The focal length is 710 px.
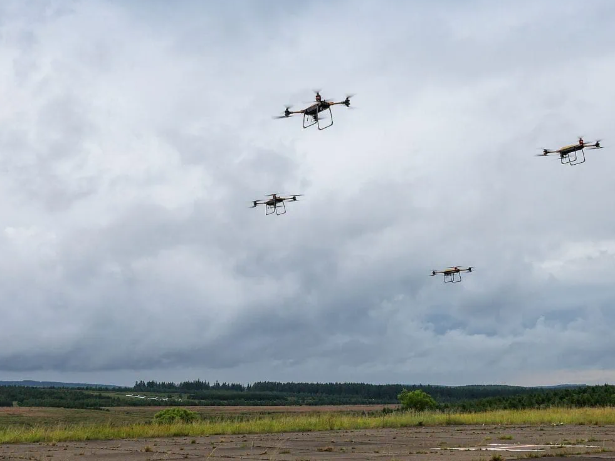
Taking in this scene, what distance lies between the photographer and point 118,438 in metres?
34.7

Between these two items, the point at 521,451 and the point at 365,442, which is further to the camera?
the point at 365,442

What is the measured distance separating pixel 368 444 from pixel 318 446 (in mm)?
2264

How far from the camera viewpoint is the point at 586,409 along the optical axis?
51.8m

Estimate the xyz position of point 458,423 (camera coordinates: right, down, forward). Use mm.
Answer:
(9720, 12429, 45062)

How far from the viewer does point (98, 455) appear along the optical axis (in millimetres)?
23314

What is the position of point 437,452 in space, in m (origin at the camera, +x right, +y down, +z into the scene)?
(3.99, 6.82, 21.55)

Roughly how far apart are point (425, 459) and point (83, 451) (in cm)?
1280

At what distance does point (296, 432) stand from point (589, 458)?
21.9 meters

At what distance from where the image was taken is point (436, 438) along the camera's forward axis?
2982cm

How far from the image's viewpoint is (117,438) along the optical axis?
3496cm

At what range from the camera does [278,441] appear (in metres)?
29.5

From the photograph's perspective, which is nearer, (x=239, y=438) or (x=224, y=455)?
(x=224, y=455)

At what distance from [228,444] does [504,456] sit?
12920 millimetres

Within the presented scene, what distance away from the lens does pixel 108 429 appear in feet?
119

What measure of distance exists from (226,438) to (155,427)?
5.75 meters

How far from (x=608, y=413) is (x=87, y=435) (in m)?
31.6

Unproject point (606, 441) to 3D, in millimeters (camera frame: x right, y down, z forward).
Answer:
(10848, 7656, 25235)

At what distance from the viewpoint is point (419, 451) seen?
72.6 feet

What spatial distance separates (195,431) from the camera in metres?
37.0
